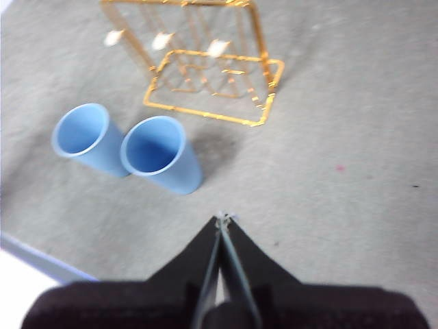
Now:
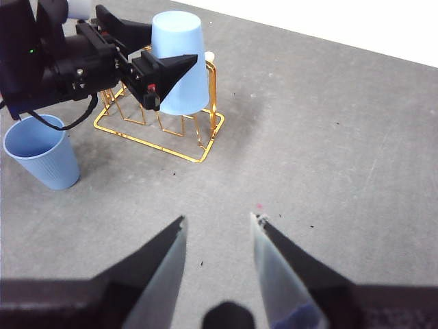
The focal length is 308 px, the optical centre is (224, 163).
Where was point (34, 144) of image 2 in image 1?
[87, 136]
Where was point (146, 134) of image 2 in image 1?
[198, 103]
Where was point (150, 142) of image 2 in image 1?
[203, 111]
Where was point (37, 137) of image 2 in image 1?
[88, 128]
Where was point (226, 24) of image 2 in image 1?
out of view
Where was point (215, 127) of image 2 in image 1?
[273, 78]
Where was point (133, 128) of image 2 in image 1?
[183, 98]
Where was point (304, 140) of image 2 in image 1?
[394, 72]
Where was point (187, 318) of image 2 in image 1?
hidden
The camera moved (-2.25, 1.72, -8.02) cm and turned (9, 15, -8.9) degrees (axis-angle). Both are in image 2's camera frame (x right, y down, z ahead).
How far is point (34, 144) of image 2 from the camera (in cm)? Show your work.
Same point in image 1: (87, 136)
Lens distortion: small
Without the rotation = (87, 136) rotated by (-9, -15, 8.9) degrees = (-20, 153)
Shift in x = -20 - 34 = -54 px
Pixels from centre = -20 - 224 = -244 px
Depth = (focal length * move right - pixels from centre * move ahead) / shift = (308 * (-2.25) - (-244) * (-8.02)) / (-54) = (-693 - 1956.88) / (-54) = -2649.88 / (-54) = 49.1 cm
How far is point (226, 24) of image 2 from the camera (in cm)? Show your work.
Same point in image 1: out of view, so can't triangulate
Depth by eye: about 80.0 cm
